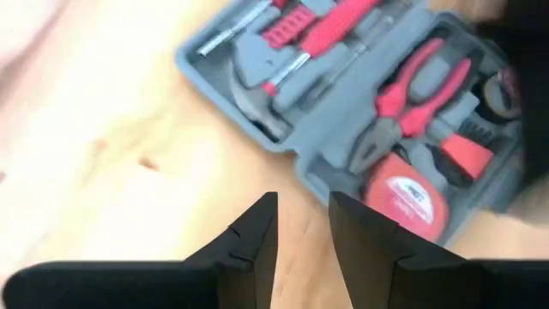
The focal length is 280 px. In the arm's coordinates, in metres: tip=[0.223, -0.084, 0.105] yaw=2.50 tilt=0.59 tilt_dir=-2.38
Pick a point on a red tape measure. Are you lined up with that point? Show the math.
Red tape measure: at (403, 197)
Spot straight below the gripper: (273, 214)
Gap right in the picture ≈ 0.098 m
Gap up in the picture ≈ 0.012 m
Picture right, in the arm's axes = (cos(yaw), sin(yaw)) = (cos(2.50), sin(2.50)) = (-0.801, 0.598)
Picture up, in the arm's axes = (-sin(yaw), cos(yaw)) = (-0.598, -0.801)
Move = gap right · picture right + gap up · picture up = 0.098 · (-0.801, 0.598) + 0.012 · (-0.598, -0.801) = (-0.086, 0.049) m
Goal = tip + move = (0.223, -0.084) + (-0.086, 0.049) = (0.137, -0.035) m
Distance to move = √((-0.086)² + 0.049²) = 0.099 m
Lined up (within 0.02 m)? 0.099 ≥ 0.02, so no
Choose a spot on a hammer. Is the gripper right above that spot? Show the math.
Hammer: at (256, 108)
Spot straight below the gripper: (273, 214)
Gap right in the picture ≈ -0.016 m
Gap up in the picture ≈ 0.084 m
Picture right, in the arm's axes = (cos(yaw), sin(yaw)) = (cos(2.50), sin(2.50)) = (-0.801, 0.598)
Picture up, in the arm's axes = (-sin(yaw), cos(yaw)) = (-0.598, -0.801)
Move = gap right · picture right + gap up · picture up = -0.016 · (-0.801, 0.598) + 0.084 · (-0.598, -0.801) = (-0.037, -0.077) m
Goal = tip + move = (0.223, -0.084) + (-0.037, -0.077) = (0.186, -0.161) m
Distance to move = √((-0.037)² + (-0.077)²) = 0.085 m
Lined up (within 0.02 m)? 0.085 ≥ 0.02, so no
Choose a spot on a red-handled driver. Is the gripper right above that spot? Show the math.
Red-handled driver: at (330, 25)
Spot straight below the gripper: (273, 214)
Gap right in the picture ≈ 0.045 m
Gap up in the picture ≈ 0.159 m
Picture right, in the arm's axes = (cos(yaw), sin(yaw)) = (cos(2.50), sin(2.50)) = (-0.801, 0.598)
Picture up, in the arm's axes = (-sin(yaw), cos(yaw)) = (-0.598, -0.801)
Move = gap right · picture right + gap up · picture up = 0.045 · (-0.801, 0.598) + 0.159 · (-0.598, -0.801) = (-0.131, -0.100) m
Goal = tip + move = (0.223, -0.084) + (-0.131, -0.100) = (0.092, -0.184) m
Distance to move = √((-0.131)² + (-0.100)²) = 0.165 m
Lined up (within 0.02 m)? 0.165 ≥ 0.02, so no
